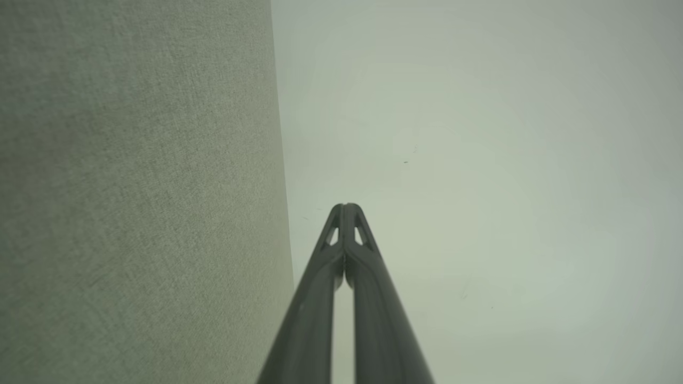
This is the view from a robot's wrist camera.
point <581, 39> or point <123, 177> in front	point <123, 177>
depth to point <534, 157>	495 mm
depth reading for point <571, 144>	472 mm
